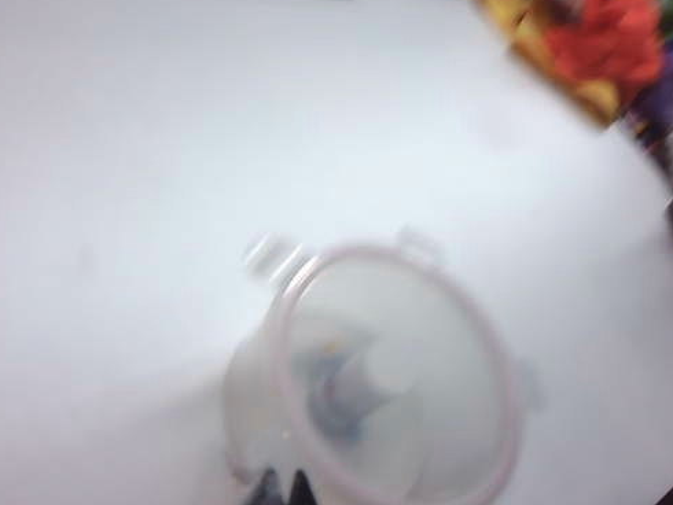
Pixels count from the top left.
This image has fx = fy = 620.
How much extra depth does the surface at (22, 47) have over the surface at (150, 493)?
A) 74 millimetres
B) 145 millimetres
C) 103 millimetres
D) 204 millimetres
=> C)
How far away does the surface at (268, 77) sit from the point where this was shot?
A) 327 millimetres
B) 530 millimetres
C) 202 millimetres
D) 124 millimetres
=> B)
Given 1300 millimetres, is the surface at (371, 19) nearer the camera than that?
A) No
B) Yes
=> B)
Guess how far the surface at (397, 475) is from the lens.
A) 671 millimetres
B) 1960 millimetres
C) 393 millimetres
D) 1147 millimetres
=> C)
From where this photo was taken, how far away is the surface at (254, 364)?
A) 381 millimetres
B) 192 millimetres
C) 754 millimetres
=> A)
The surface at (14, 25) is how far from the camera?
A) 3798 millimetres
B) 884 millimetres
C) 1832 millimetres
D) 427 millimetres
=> D)
